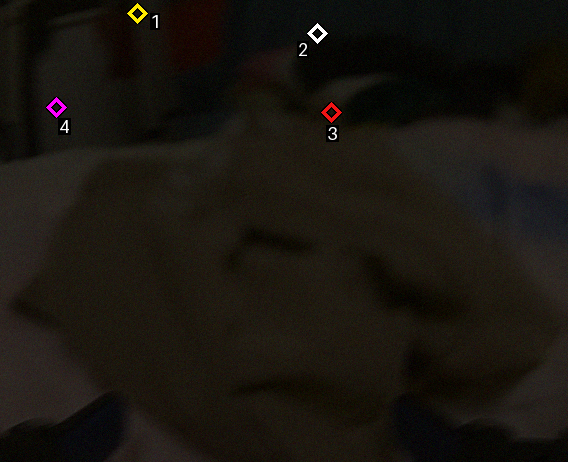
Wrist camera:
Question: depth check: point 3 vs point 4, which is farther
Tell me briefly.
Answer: Point 4 is the farther one.

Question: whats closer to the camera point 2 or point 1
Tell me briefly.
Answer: I'd say point 1.

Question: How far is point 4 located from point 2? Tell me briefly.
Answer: approx 96.9 centimeters

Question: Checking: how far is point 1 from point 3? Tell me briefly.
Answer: About 54.1 centimeters apart.

